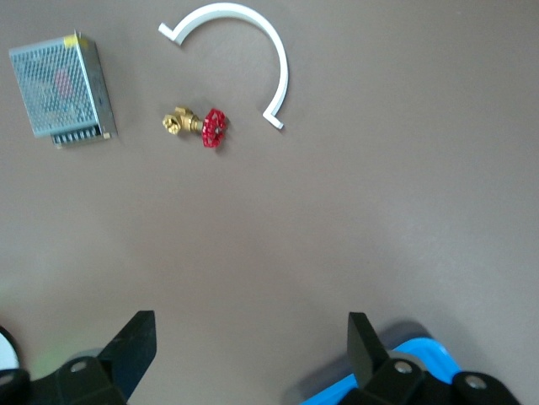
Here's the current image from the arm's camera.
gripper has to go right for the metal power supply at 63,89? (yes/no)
No.
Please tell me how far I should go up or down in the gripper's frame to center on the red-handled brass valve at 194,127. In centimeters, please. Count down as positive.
-14.1
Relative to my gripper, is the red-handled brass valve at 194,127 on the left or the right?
left
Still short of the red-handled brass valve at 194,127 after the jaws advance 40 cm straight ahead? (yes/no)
No.
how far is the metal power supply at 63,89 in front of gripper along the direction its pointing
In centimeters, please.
28.3
